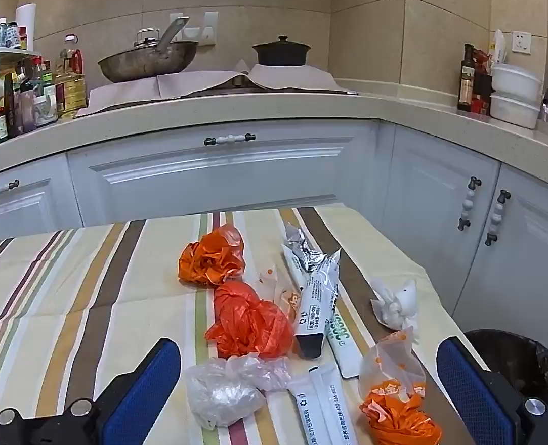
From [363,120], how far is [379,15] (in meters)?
0.453

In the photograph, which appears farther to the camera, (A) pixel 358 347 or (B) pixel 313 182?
(B) pixel 313 182

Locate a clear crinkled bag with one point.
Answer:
(219, 395)

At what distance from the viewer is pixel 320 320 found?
240 millimetres

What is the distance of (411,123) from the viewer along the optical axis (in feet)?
2.208

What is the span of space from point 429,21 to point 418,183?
588mm

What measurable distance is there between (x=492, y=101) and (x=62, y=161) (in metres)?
1.223

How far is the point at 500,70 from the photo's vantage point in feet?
2.311

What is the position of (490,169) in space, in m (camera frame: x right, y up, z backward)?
(0.411, 0.114, -0.495)

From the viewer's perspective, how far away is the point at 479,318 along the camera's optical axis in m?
0.554

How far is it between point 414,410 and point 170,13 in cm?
132.5

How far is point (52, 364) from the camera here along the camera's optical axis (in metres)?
0.225

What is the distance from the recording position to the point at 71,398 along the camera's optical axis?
0.195m

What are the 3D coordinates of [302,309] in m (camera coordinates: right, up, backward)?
(0.023, -0.073, -0.256)

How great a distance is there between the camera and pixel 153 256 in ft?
1.310

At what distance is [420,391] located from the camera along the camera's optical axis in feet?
0.631

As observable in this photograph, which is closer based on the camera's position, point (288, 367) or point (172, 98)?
point (288, 367)

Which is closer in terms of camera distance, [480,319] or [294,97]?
[480,319]
